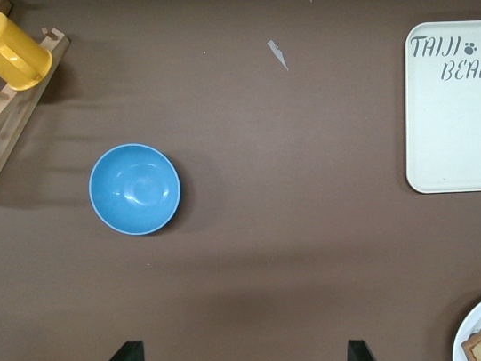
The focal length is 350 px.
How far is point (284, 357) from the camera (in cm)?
58.1
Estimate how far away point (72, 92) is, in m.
0.542
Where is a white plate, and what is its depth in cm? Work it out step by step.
Location: (477, 76)
Edge pixels: (477, 20), (479, 189)
Span in the image = sqrt((479 - 477)^2 + (189 - 20)^2) = 169 px
Physical span: about 26.5 cm
Distance = focal length * physical span / span in the image = 350 * 26.5 / 169 = 54.9 cm
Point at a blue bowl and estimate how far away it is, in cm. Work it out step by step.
Location: (134, 188)
Edge pixels: (89, 188), (180, 188)
Span in the image = 180 - 89 = 91 px
Physical span: about 12.9 cm
Distance = focal length * physical span / span in the image = 350 * 12.9 / 91 = 49.6 cm
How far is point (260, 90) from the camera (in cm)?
54.4
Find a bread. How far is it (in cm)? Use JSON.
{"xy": [477, 350], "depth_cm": 54.7}
